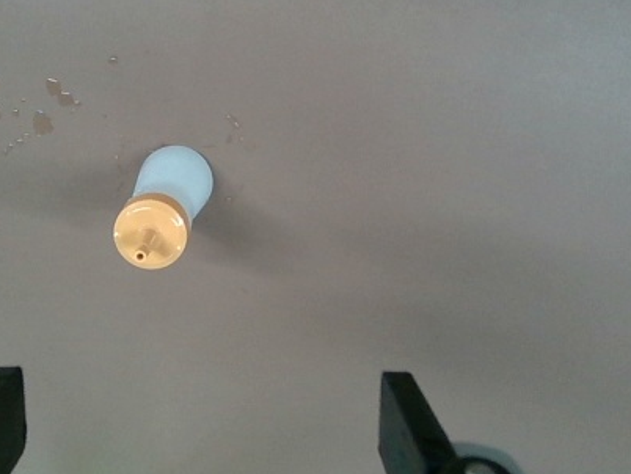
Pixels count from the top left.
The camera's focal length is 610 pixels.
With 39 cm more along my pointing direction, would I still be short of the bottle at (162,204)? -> no
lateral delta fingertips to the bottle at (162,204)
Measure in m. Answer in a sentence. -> I need to move sideways to line up with the bottle at (162,204), and the move is 0.047 m left.
